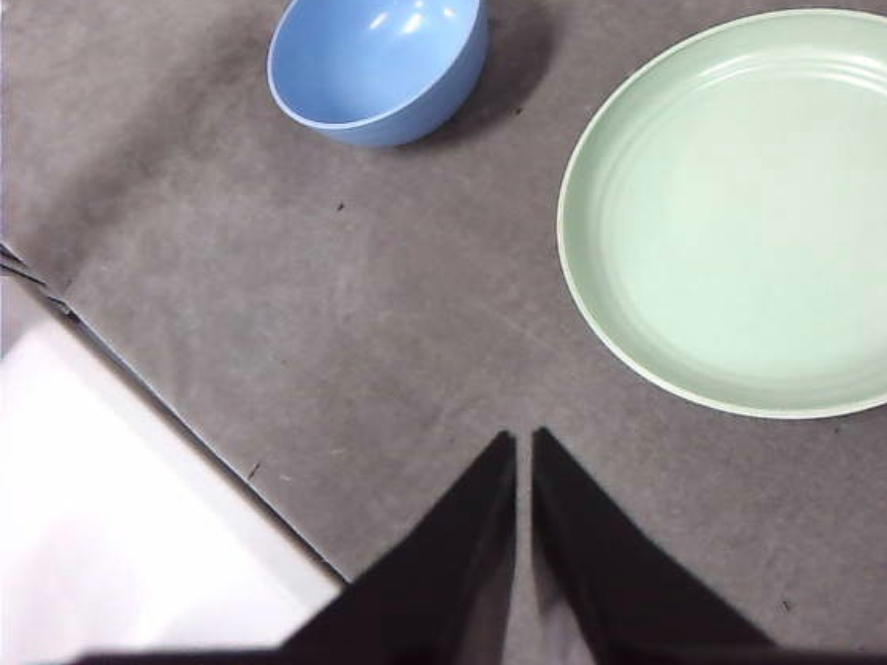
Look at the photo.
the blue bowl at pixel 378,45 alignment move from the gripper axis (meters) = 0.09 to the left and 0.05 up
the blue bowl at pixel 378,45 ahead of fingertips along the gripper's axis (meters) = 0.39
side shift to align with the green plate at pixel 787,205 (meters) = 0.12 to the right
approach-axis distance from the fingertips to the green plate at pixel 787,205 (meters) = 0.22
